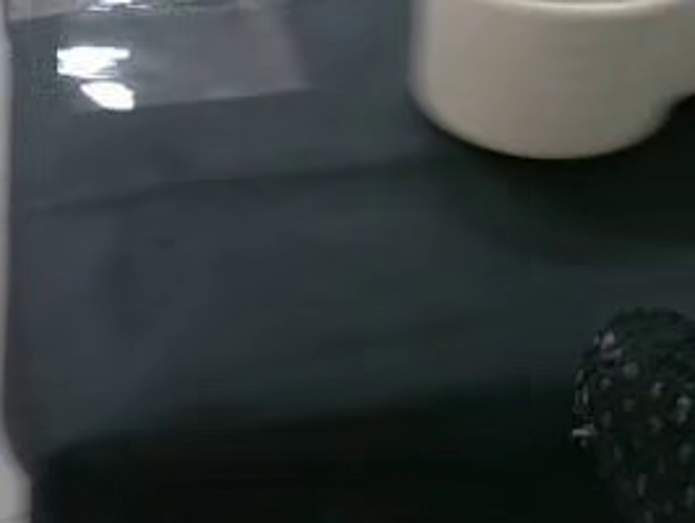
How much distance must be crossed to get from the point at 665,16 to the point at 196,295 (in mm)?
118

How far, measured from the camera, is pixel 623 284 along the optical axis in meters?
0.241

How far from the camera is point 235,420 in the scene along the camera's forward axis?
21.5 centimetres

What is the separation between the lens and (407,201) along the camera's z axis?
10.03 inches

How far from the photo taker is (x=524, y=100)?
0.249 m

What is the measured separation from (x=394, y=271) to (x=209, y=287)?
41mm

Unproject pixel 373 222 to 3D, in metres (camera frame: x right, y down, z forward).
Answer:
(0.005, -0.009, 0.249)

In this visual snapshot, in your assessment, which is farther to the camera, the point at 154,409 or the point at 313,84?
the point at 313,84

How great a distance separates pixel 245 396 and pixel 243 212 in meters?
0.052

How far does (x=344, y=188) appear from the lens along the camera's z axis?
25.7 centimetres

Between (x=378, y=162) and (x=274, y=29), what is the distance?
0.224 ft

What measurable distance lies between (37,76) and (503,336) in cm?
14.9

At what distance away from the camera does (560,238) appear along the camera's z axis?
0.816 feet

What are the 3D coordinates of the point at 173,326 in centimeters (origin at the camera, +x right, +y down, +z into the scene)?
(-3.7, 1.4, 22.4)

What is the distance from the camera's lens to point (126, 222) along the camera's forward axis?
0.808 ft

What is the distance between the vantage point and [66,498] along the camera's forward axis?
21.0 cm

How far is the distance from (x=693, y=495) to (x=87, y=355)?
15.8cm

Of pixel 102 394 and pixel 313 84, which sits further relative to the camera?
pixel 313 84

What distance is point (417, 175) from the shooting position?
0.261 metres

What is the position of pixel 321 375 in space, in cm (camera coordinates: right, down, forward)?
(-0.6, 2.4, 22.1)
